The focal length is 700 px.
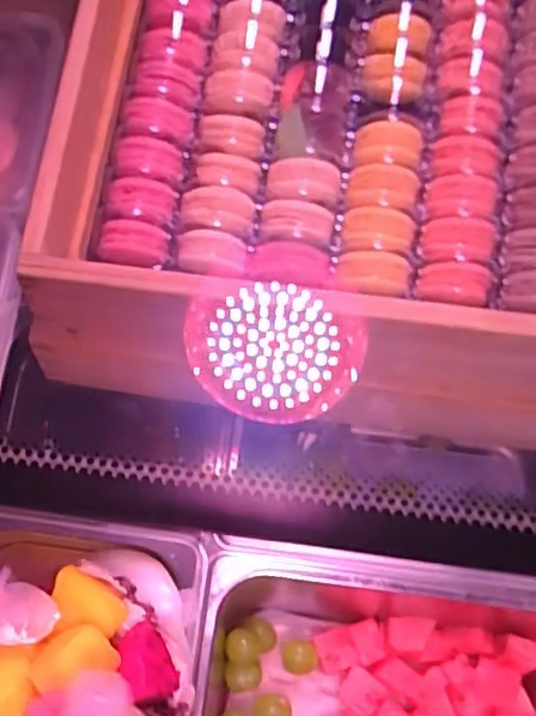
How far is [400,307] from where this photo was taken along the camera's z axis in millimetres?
392

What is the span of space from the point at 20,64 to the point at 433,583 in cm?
52.7

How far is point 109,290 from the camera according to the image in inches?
15.56

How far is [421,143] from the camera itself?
0.467m

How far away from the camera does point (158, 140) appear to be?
445 millimetres

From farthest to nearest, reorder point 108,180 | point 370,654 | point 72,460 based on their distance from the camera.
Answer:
1. point 370,654
2. point 108,180
3. point 72,460

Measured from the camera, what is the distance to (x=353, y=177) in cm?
44.6

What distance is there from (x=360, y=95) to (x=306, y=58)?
0.039 meters

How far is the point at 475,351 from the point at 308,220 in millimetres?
118

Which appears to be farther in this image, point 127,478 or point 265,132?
point 265,132

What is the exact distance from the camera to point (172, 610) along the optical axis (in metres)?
0.289

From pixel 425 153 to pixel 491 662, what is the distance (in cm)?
33.1

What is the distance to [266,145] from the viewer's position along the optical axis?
0.462 m

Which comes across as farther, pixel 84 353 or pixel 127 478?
pixel 84 353

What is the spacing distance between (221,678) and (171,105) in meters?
0.374

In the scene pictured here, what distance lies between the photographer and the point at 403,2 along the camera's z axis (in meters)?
0.508

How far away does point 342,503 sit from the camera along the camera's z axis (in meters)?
0.308

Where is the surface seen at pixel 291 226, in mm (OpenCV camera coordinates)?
(10, -66, 426)

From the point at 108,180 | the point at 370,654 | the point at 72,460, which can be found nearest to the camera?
the point at 72,460

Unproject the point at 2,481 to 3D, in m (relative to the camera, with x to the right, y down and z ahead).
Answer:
(-0.120, 0.056, 0.299)

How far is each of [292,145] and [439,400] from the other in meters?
0.171

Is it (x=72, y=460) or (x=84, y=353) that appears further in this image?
(x=84, y=353)

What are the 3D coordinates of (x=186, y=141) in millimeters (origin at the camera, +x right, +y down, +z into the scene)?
(-52, -118, 454)
